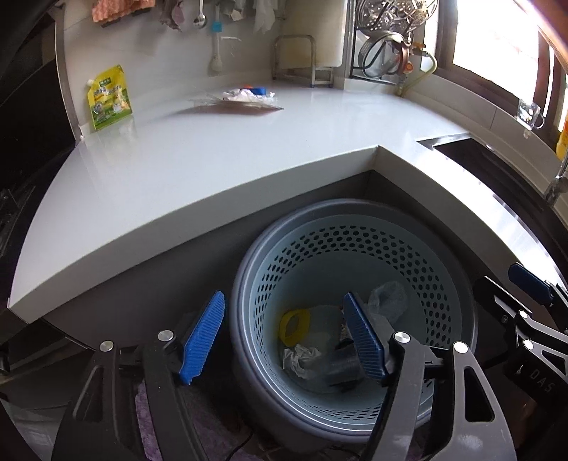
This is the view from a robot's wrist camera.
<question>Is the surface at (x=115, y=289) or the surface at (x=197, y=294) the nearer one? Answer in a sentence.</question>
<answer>Looking at the surface at (x=115, y=289) and the surface at (x=197, y=294), what sits nearer the lens is the surface at (x=115, y=289).</answer>
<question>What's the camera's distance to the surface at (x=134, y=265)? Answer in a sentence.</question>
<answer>Seen from the camera, the surface at (x=134, y=265) lies at a depth of 15.8 centimetres.</answer>
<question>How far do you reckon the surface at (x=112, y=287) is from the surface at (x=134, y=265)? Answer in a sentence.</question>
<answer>In the real scene, the surface at (x=112, y=287) and the surface at (x=134, y=265) are separated by 3.9 centimetres, point to point.</answer>
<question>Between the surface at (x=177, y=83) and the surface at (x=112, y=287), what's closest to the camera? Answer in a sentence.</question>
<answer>For the surface at (x=177, y=83) versus the surface at (x=112, y=287), closer to the camera is the surface at (x=112, y=287).</answer>
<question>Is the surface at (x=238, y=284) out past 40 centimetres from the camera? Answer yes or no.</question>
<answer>No.</answer>
